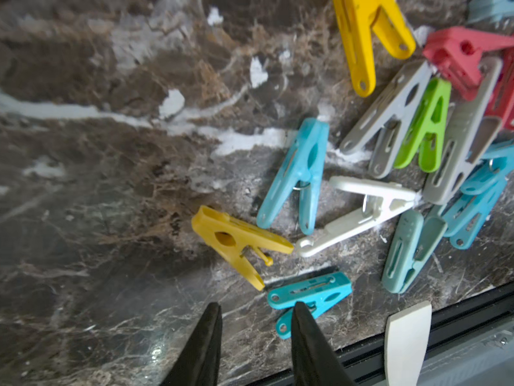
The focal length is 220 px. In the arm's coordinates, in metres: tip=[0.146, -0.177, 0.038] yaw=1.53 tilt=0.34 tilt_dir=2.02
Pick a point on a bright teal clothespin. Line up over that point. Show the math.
Bright teal clothespin: at (507, 154)
Where the gripper would land: (243, 283)
Error right in the image ~ 0.185 m
Error up in the image ~ 0.055 m
Image right, in the arm's axes = (cos(yaw), sin(yaw)) = (cos(1.53), sin(1.53)) = (0.041, 0.999)
Image up, in the arm's axes = (-sin(yaw), cos(yaw)) = (-0.999, 0.041)
Move = error right * image right + error up * image up = 0.185 * (0.041, 0.999) + 0.055 * (-0.999, 0.041) = (-0.047, 0.187) m
New position = tip + move = (0.146, -0.177) + (-0.047, 0.187) = (0.099, 0.010) m
Length of the move = sqrt((-0.047)**2 + 0.187**2) = 0.193 m
Lined up already (within 0.02 m)? 0.193 >= 0.02, so no
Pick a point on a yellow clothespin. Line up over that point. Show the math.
Yellow clothespin: at (362, 15)
Where the gripper would land: (243, 283)
Error right in the image ~ 0.051 m
Error up in the image ~ 0.115 m
Image right, in the arm's axes = (cos(yaw), sin(yaw)) = (cos(1.53), sin(1.53)) = (0.041, 0.999)
Image up, in the arm's axes = (-sin(yaw), cos(yaw)) = (-0.999, 0.041)
Move = error right * image right + error up * image up = 0.051 * (0.041, 0.999) + 0.115 * (-0.999, 0.041) = (-0.113, 0.056) m
New position = tip + move = (0.146, -0.177) + (-0.113, 0.056) = (0.033, -0.121) m
Length of the move = sqrt((-0.113)**2 + 0.056**2) = 0.126 m
Lined up already (within 0.02 m)? 0.126 >= 0.02, so no
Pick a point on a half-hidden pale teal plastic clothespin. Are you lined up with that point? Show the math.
Half-hidden pale teal plastic clothespin: at (417, 236)
Where the gripper would land: (243, 283)
Error right in the image ~ 0.117 m
Error up in the image ~ 0.008 m
Image right, in the arm's axes = (cos(yaw), sin(yaw)) = (cos(1.53), sin(1.53)) = (0.041, 0.999)
Image up, in the arm's axes = (-sin(yaw), cos(yaw)) = (-0.999, 0.041)
Move = error right * image right + error up * image up = 0.117 * (0.041, 0.999) + 0.008 * (-0.999, 0.041) = (-0.003, 0.117) m
New position = tip + move = (0.146, -0.177) + (-0.003, 0.117) = (0.143, -0.060) m
Length of the move = sqrt((-0.003)**2 + 0.117**2) = 0.117 m
Lined up (within 0.02 m)? 0.117 >= 0.02, so no
